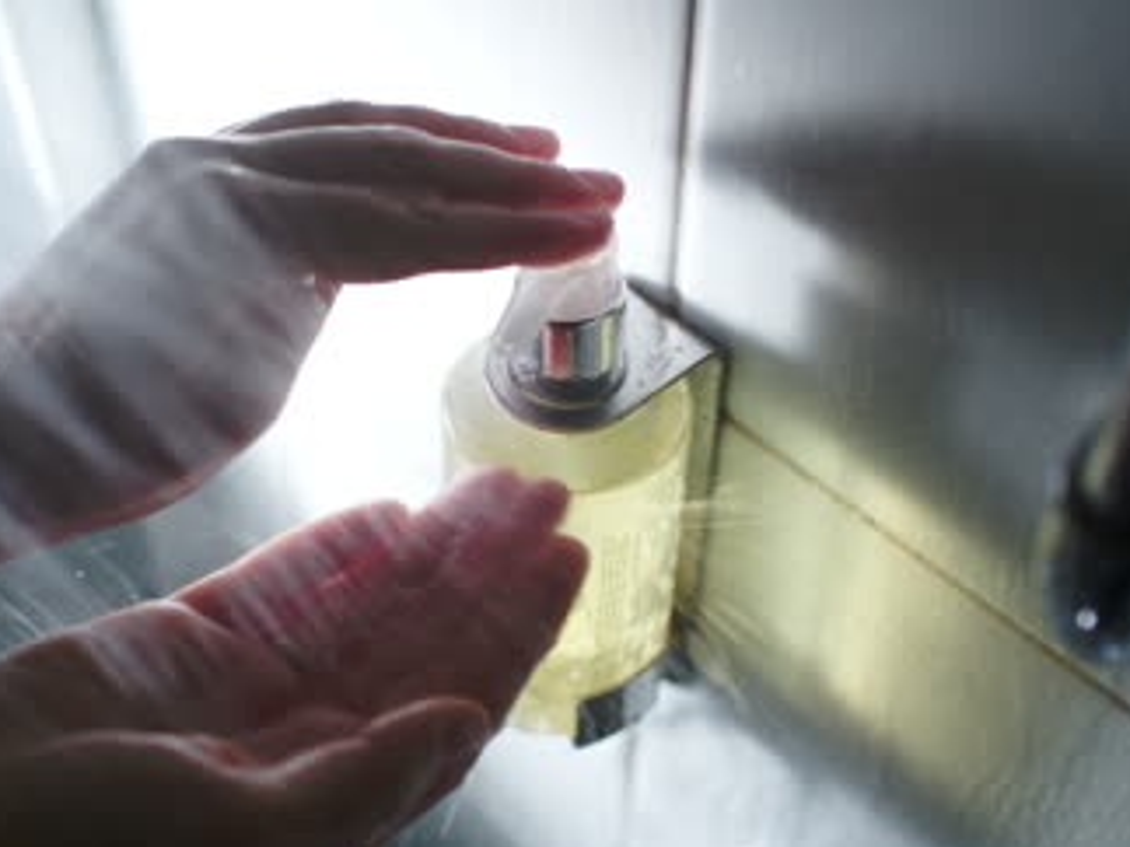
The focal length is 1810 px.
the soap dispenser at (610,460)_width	77 mm.
